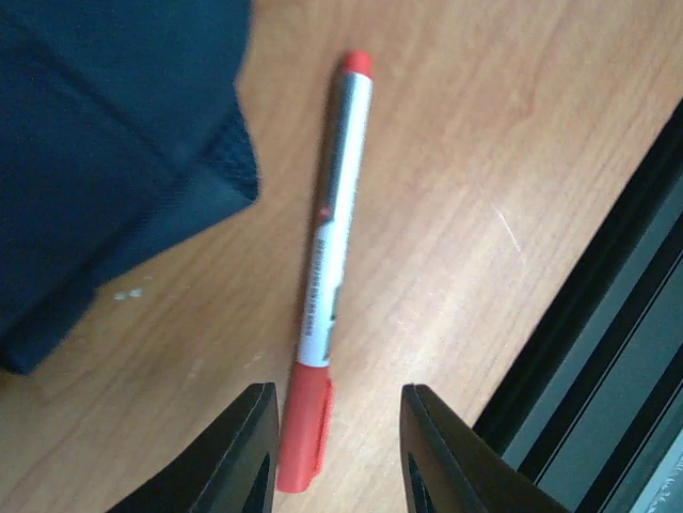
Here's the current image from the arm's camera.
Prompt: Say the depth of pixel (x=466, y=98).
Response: 14.2cm

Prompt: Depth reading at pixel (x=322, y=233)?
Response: 13.0cm

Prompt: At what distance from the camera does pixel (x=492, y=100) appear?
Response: 14.3cm

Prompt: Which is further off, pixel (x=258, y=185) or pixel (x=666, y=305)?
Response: pixel (x=666, y=305)

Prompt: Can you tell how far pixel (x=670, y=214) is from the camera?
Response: 15.2cm

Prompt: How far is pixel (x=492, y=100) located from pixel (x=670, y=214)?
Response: 8.0cm

